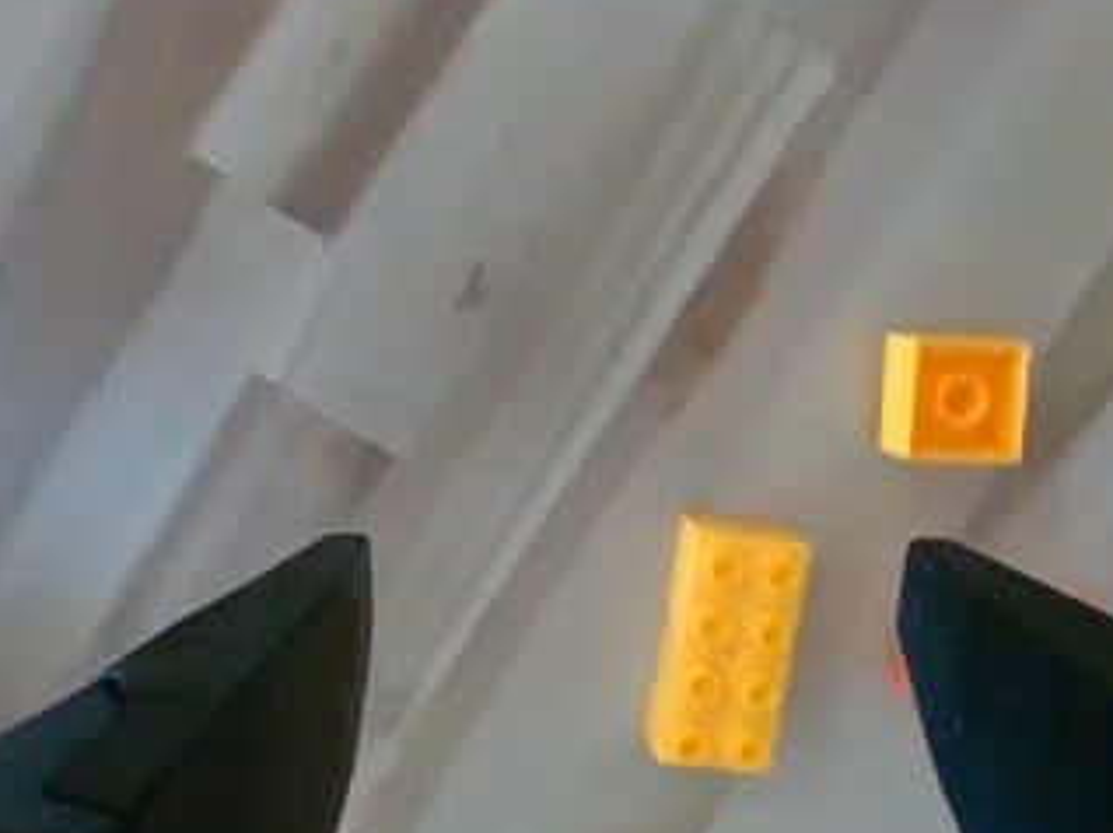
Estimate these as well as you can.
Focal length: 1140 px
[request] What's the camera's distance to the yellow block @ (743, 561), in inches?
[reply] 11.6
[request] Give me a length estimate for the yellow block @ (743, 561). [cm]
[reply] 6.6
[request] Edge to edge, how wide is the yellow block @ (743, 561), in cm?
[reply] 3.4
